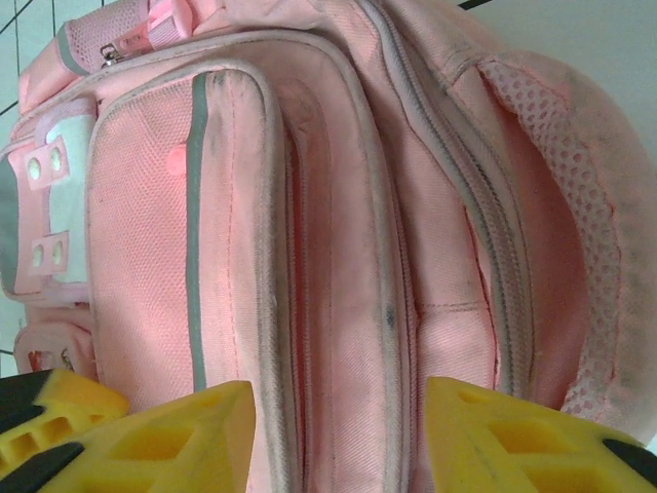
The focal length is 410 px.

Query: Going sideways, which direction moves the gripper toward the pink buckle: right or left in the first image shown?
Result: Left.
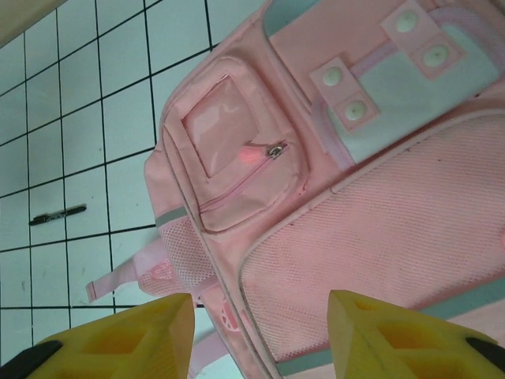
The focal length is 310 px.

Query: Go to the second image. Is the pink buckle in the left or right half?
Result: Right.
